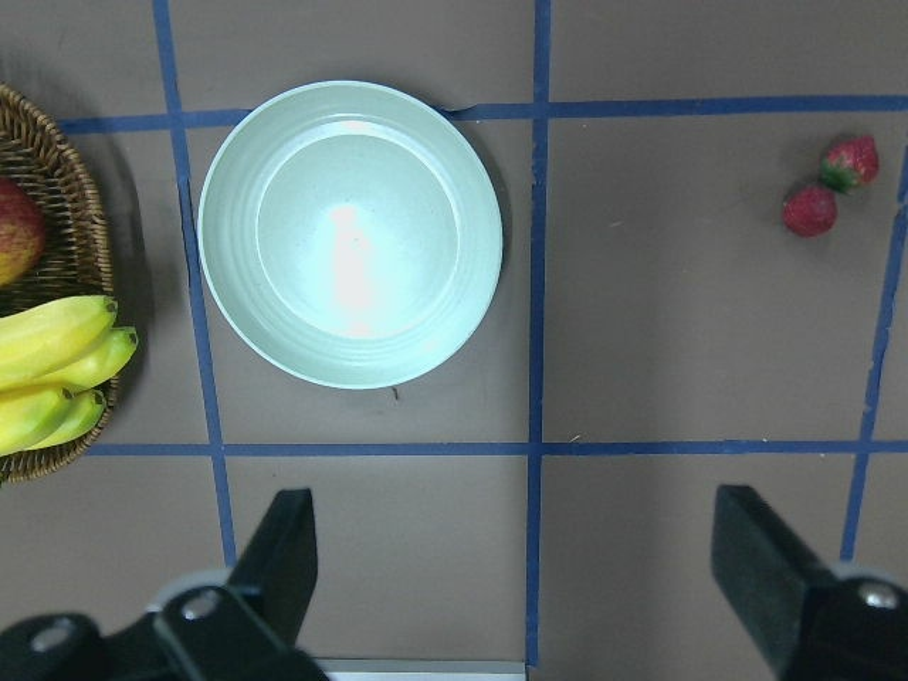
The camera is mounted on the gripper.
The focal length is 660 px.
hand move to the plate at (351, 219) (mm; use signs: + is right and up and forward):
-94, 58, 297
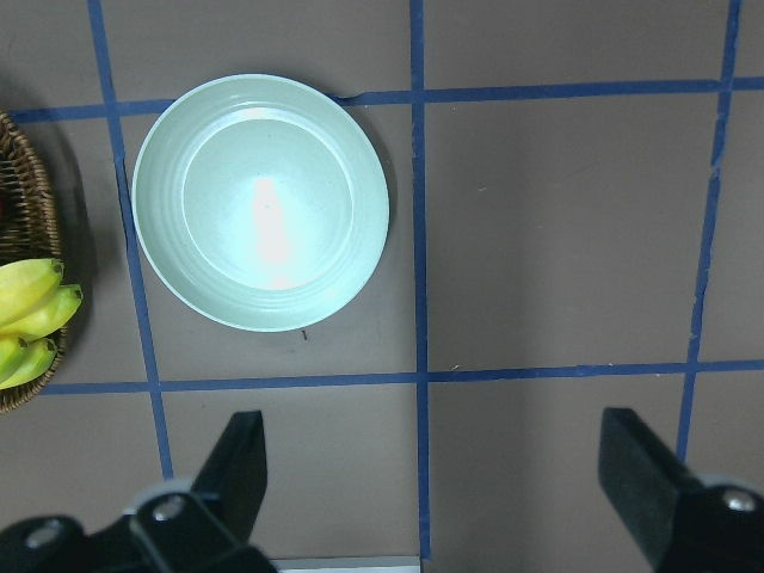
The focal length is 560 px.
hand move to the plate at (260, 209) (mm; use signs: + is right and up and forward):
-123, 38, 299
